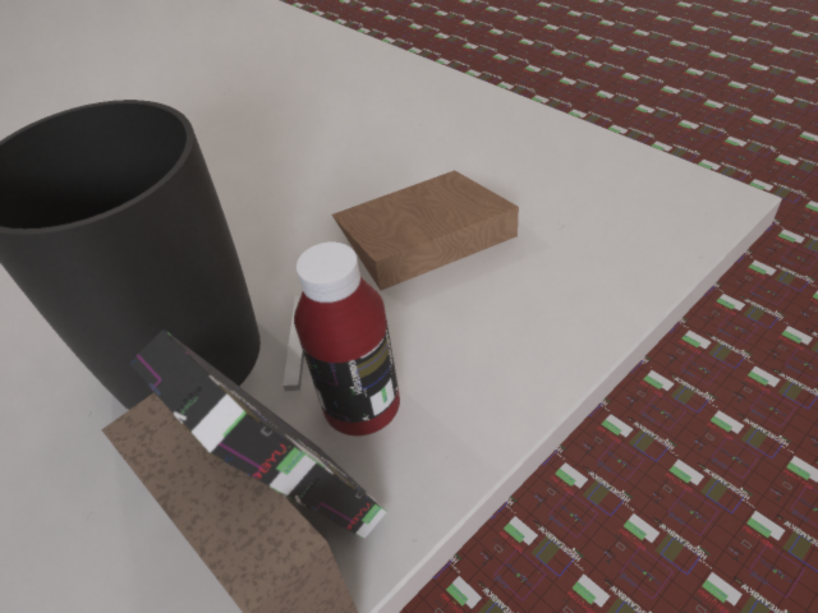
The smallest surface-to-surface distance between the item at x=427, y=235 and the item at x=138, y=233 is 8.9 centimetres.
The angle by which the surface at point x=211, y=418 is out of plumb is 73°.
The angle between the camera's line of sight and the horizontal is 47°.
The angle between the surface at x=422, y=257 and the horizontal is 90°.
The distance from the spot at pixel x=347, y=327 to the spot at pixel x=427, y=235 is 16.3 centimetres.
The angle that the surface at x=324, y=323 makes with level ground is 64°.
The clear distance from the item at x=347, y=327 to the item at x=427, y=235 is 7.4 centimetres.
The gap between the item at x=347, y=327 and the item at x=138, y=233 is 5.1 centimetres.
